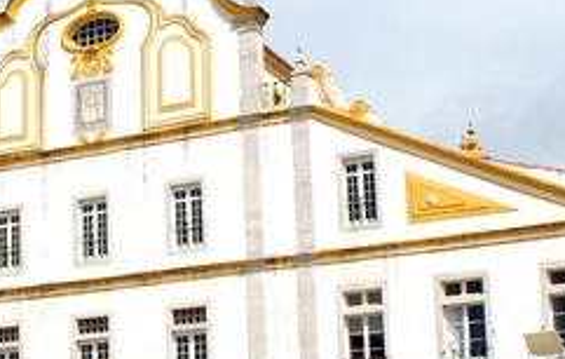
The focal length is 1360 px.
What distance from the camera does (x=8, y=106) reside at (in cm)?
3870

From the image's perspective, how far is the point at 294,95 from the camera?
35065 millimetres

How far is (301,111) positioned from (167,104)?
403 cm

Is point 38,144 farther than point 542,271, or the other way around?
point 38,144

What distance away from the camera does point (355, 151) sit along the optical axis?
112ft

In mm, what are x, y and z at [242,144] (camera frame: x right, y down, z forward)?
(-1040, -911, 35329)

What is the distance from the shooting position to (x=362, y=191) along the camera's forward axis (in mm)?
34012

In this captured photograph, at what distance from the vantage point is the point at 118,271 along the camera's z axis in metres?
35.9

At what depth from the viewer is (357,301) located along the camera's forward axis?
110 ft

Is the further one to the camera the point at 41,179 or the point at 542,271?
the point at 41,179

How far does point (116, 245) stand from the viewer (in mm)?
36145

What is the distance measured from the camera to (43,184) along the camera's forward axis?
3750 cm

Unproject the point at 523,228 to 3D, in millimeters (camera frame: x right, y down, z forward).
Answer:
(5606, 1156, 32061)

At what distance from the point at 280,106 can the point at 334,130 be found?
171cm

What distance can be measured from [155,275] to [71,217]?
3.36 m

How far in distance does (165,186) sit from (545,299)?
1041 cm

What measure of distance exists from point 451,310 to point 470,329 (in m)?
0.63

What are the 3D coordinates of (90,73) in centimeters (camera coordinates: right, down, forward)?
(-537, -295, 3785)

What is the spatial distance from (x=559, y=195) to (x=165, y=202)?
33.6 feet

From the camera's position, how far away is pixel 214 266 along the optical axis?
34.7m
